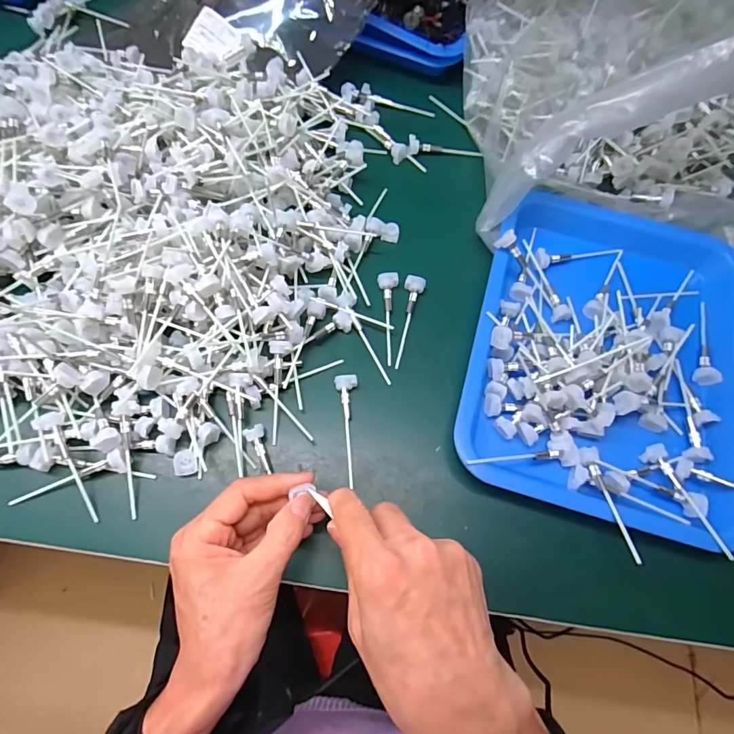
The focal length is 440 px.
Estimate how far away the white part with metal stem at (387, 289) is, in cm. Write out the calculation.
Edge pixels: (387, 272), (387, 366)
Actual size ≈ 8.4 cm
Apparent size = 366 − 272 = 94 px
Distance = focal length × actual size / apparent size = 440 × 8.4 / 94 = 39.3 cm
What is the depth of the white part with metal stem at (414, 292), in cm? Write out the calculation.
Edge pixels: (424, 278), (394, 368)
Actual size ≈ 8.5 cm
Apparent size = √((424 − 394)² + (368 − 278)²) = 95 px
Distance = focal length × actual size / apparent size = 440 × 8.5 / 95 = 39.4 cm
